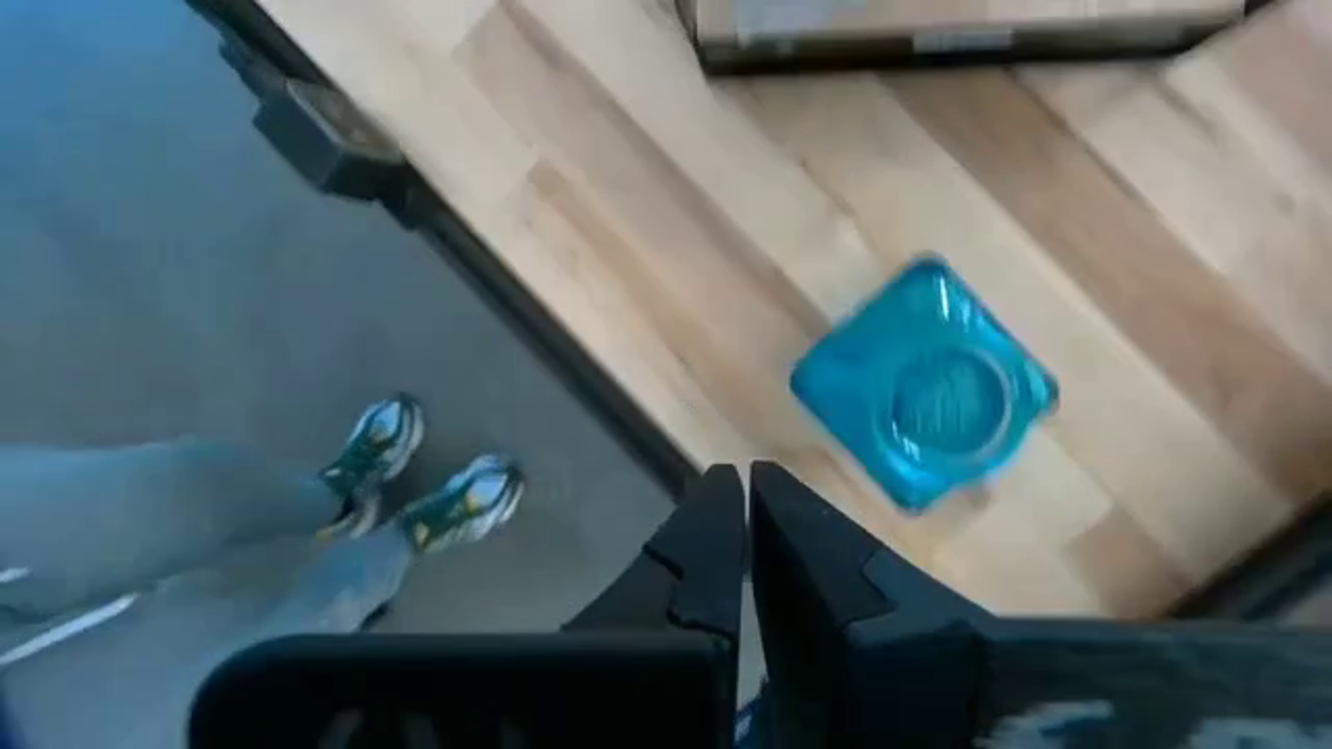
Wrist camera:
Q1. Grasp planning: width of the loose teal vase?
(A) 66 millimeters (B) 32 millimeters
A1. A

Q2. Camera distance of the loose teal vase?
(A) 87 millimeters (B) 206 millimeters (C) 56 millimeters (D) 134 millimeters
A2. B

